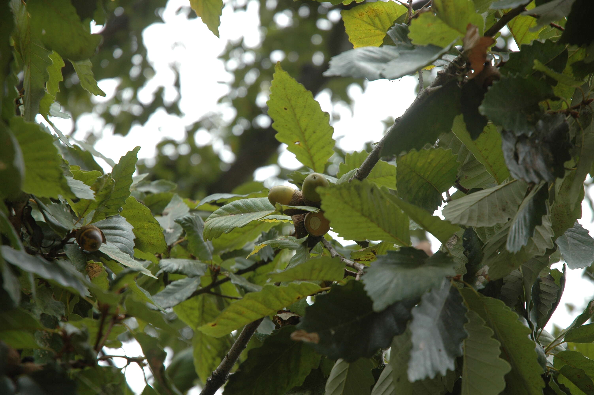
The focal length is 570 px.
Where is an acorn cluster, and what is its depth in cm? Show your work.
Position in the image: (303, 199)
Endpoints: (290, 186), (317, 241)
Apparent span = √((317 - 290)² + (241 - 186)²) = 61 px
Real span ≈ 5.2 cm
Distance = focal length · real span / apparent span = 570 · 5.2 / 61 = 48.6 cm
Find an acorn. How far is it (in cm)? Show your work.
Position in the image: (286, 198)
Endpoints: (270, 190), (303, 211)
Apparent span = √((303 - 270)² + (211 - 190)²) = 39 px
Real span ≈ 3.5 cm
Distance = focal length · real span / apparent span = 570 · 3.5 / 39 = 51.2 cm
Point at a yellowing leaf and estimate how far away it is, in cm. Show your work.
Position in the image: (300, 121)
Endpoints: (274, 68), (323, 171)
Apparent span = √((323 - 274)² + (171 - 68)²) = 114 px
Real span ≈ 10.3 cm
Distance = focal length · real span / apparent span = 570 · 10.3 / 114 = 51.5 cm
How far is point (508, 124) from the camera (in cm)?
37.7
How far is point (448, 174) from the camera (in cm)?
44.0
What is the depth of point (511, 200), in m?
0.42
